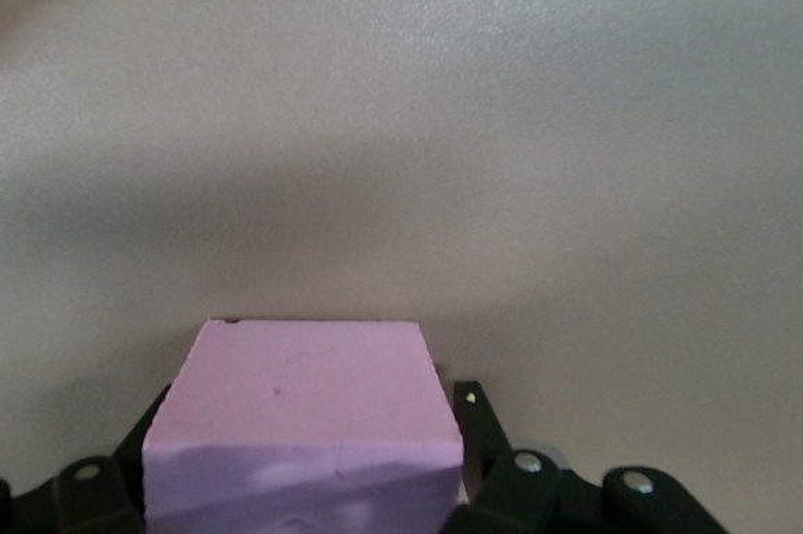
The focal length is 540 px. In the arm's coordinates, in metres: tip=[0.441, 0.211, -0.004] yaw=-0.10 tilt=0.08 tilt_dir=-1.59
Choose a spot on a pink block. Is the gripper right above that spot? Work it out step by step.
Pink block: at (300, 429)
Spot straight below the gripper: (324, 392)
Offset right in the image ≈ -0.001 m
Offset up in the image ≈ 0.024 m, ignoring height (the point only appears below the landing spot because of the viewpoint)
Image right, in the arm's axes = (cos(yaw), sin(yaw)) = (cos(-0.10), sin(-0.10)) = (0.995, -0.100)
Image up, in the arm's axes = (-sin(yaw), cos(yaw)) = (0.100, 0.995)
Move = offset right * image right + offset up * image up = -0.001 * (0.995, -0.100) + 0.024 * (0.100, 0.995) = (0.001, 0.024) m
New position = tip + move = (0.441, 0.211) + (0.001, 0.024) = (0.442, 0.235) m
Length of the move = sqrt(0.001^2 + 0.024^2) = 0.024 m
Lined up (within 0.02 m)? 0.024 >= 0.02, so no
